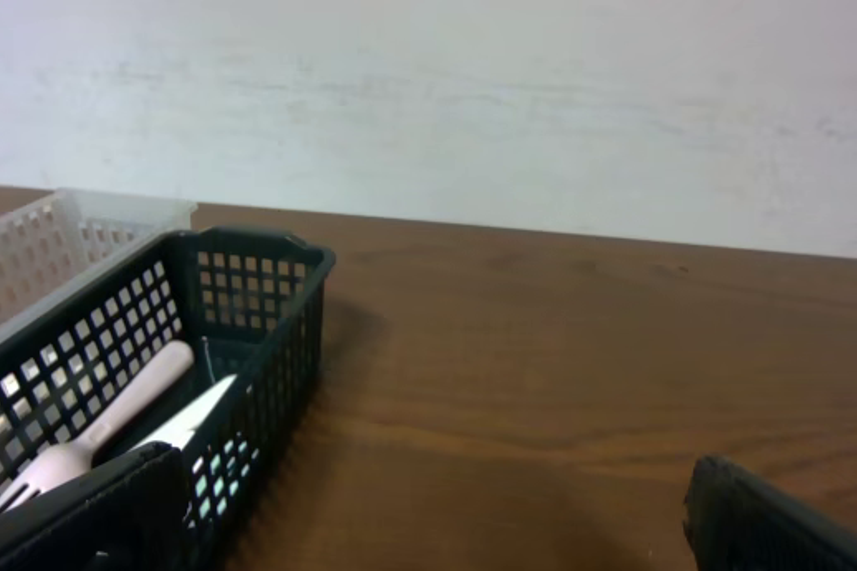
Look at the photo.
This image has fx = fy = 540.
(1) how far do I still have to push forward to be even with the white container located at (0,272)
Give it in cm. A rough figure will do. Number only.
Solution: 26
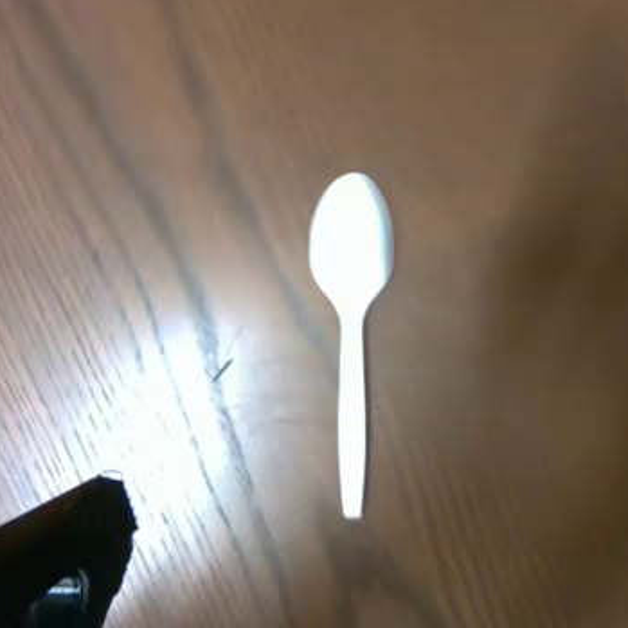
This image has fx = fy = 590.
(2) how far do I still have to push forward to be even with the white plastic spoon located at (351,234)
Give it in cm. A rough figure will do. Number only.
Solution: 20
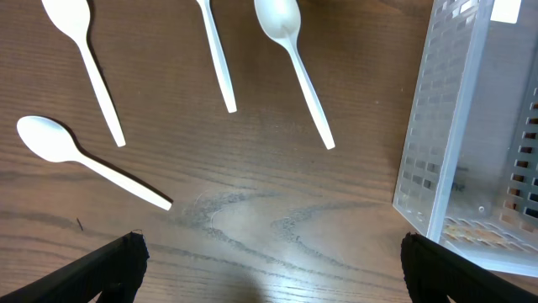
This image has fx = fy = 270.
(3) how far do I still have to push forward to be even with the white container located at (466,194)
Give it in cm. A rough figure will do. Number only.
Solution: 15
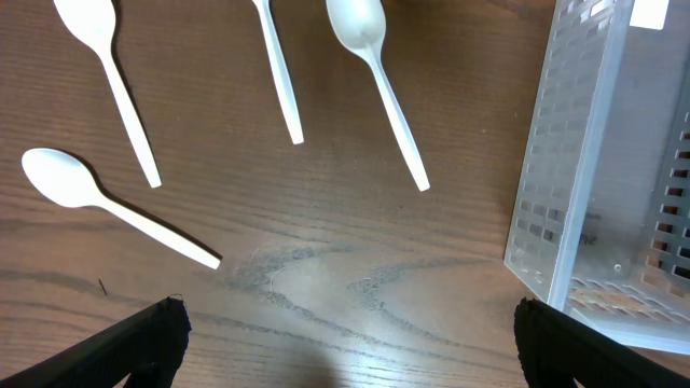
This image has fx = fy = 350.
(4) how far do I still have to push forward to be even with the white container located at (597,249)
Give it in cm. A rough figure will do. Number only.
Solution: 15
